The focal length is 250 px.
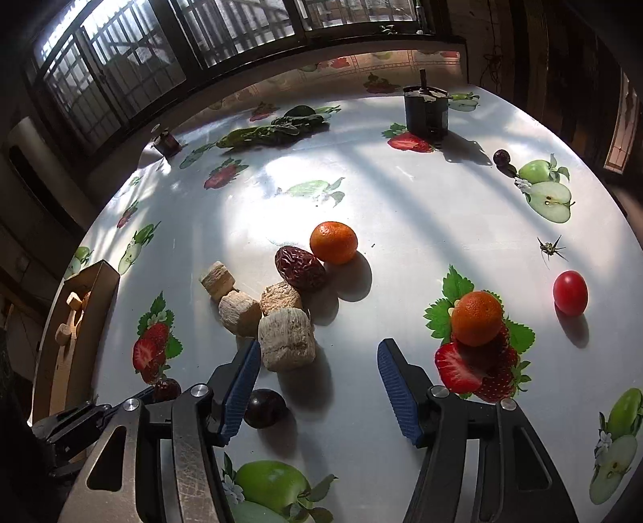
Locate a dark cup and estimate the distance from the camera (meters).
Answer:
(425,109), 0.222 meters

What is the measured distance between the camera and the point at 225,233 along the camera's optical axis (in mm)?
238

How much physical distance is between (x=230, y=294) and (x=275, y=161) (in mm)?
214

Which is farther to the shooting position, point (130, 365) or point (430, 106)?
point (430, 106)

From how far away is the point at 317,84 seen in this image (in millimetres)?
422

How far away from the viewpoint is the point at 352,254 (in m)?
0.171

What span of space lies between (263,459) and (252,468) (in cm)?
1.1

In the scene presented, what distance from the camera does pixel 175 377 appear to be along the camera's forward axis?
163mm

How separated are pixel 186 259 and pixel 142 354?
0.110m

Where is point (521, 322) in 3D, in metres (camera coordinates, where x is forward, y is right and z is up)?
(0.119, 0.133, -0.029)

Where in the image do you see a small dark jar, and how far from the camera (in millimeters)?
(166, 142), 493 millimeters

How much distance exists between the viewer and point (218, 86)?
865 millimetres

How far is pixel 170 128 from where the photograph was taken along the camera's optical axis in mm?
1023

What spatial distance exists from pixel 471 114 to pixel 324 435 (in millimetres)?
439

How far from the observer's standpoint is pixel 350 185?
23.0 cm

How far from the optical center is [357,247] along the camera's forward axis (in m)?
0.171

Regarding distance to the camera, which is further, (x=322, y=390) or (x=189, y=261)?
(x=189, y=261)

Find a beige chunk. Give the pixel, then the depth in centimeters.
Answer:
[286,340], 12.7 centimeters

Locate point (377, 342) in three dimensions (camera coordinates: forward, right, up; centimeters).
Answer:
(14.3, 3.6, -3.9)

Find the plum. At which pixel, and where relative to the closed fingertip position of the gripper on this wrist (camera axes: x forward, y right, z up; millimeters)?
[265,408], offset (-10, -30, -35)

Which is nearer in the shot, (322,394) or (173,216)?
(322,394)

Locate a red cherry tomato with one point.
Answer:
(569, 292)
